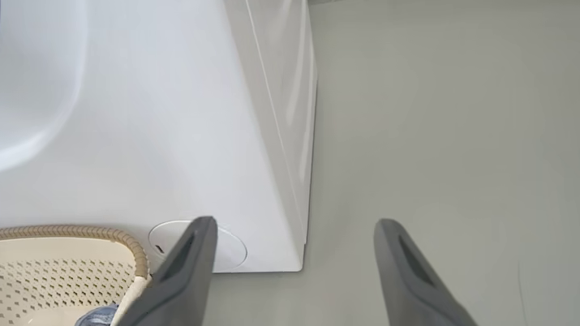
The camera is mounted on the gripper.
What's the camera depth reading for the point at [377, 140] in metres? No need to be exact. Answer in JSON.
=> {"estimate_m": 0.60}
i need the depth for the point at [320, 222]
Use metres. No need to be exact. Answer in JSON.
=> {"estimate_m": 0.52}
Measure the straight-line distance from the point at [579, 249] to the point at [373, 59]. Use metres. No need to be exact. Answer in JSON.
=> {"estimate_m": 0.45}
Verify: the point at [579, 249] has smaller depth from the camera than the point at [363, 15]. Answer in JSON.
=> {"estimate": true}
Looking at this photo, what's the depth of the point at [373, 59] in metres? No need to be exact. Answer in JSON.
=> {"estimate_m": 0.74}
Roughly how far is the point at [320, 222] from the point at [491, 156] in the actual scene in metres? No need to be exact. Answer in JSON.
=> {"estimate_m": 0.25}
